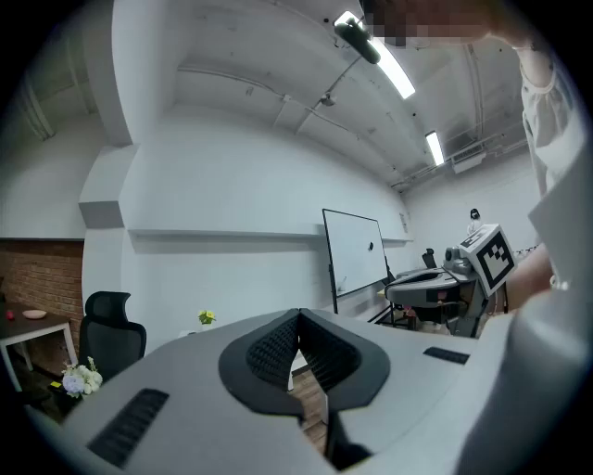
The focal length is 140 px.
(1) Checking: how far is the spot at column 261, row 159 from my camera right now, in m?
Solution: around 1.343 meters
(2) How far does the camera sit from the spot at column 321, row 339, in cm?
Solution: around 7.7 centimeters
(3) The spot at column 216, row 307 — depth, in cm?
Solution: around 92.9 centimeters
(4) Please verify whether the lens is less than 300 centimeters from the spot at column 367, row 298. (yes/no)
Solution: yes
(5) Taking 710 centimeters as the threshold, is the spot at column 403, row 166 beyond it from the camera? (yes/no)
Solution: no
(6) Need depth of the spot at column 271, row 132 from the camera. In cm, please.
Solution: around 153.8 centimeters
